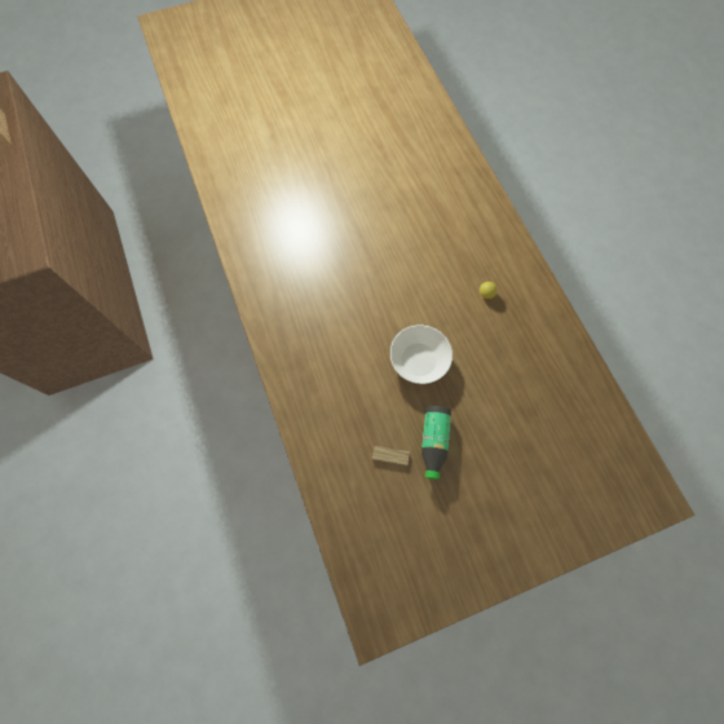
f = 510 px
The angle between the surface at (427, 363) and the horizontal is 1 degree.
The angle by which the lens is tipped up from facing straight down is 20 degrees.
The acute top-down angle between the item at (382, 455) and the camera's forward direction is 81 degrees.
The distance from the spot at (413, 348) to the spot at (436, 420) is 8 in.
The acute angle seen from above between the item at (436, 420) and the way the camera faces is 8 degrees.
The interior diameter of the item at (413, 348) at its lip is 6 in.
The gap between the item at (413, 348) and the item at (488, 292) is 6 in.
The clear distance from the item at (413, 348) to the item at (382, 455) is 6 in.
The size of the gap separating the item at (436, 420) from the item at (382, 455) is 1 in.
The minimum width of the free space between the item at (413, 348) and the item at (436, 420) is 2 in.
